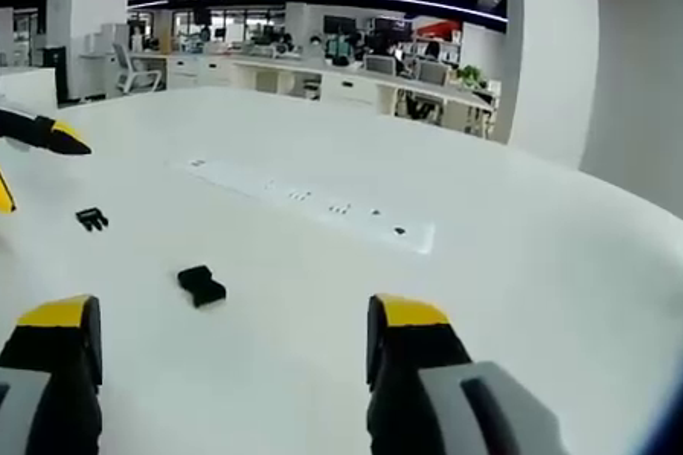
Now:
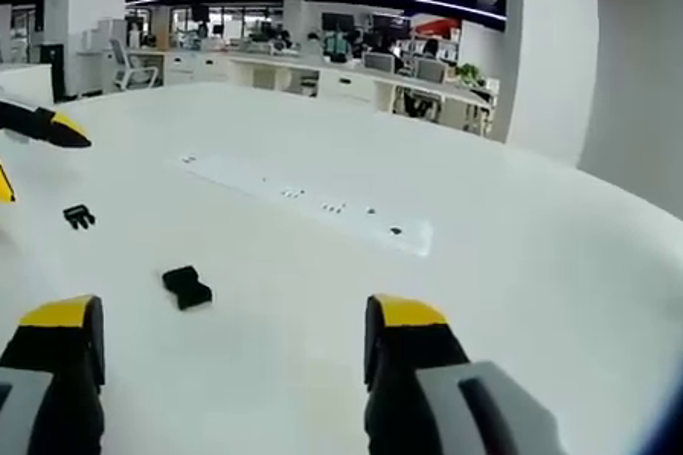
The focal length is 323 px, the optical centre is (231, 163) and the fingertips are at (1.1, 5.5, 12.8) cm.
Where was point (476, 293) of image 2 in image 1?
[477, 292]
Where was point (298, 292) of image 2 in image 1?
[305, 290]
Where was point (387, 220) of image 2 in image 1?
[391, 221]
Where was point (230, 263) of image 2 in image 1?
[240, 263]
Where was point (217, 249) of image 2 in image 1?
[225, 252]
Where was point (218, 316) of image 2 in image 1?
[230, 314]
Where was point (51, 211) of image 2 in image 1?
[57, 217]
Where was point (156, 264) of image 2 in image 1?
[169, 265]
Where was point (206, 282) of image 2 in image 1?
[220, 280]
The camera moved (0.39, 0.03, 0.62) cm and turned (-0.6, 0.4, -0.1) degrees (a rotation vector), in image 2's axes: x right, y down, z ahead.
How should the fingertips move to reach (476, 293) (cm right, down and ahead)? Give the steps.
In image 1: (477, 292)
Lens distortion: too large to triangulate
Estimated depth ≈ 15.8 cm
Right of the camera ≈ 16.6 cm
Down from the camera ≈ 8.8 cm
From the fingertips = (right, down, depth) − fingertips = (16.6, 8.8, 15.8) − (1.1, 5.5, 12.8) = (15.5, 3.3, 3.0) cm
Between the fingers? no
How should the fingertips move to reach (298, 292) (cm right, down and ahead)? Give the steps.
In image 1: (305, 290)
Lens distortion: small
Without the rotation = (305, 290) rotated by (0.6, -0.4, 0.1) degrees = (302, 286)
Parallax in y = 286 − 292 = -6 px, too small to triangulate
Estimated depth ≈ 17.5 cm
Right of the camera ≈ 3.9 cm
Down from the camera ≈ 7.5 cm
From the fingertips = (right, down, depth) − fingertips = (3.9, 7.5, 17.5) − (1.1, 5.5, 12.8) = (2.8, 2.0, 4.7) cm
Between the fingers? no
